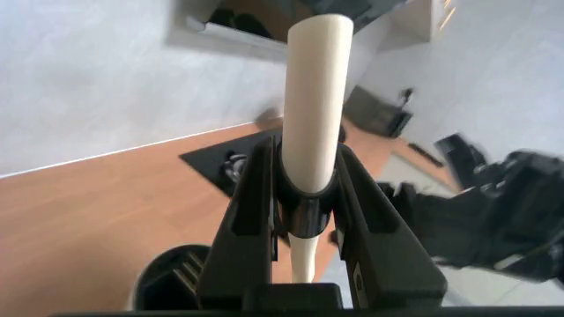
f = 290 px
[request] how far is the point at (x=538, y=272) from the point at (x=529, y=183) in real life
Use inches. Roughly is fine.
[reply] 4 in
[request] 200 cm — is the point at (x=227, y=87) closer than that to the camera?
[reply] yes
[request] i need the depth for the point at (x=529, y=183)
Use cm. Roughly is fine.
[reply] 26 cm
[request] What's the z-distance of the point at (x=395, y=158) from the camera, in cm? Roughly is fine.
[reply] 164 cm
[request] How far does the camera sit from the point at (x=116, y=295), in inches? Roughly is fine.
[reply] 18 in
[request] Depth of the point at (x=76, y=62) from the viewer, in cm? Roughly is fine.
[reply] 52 cm
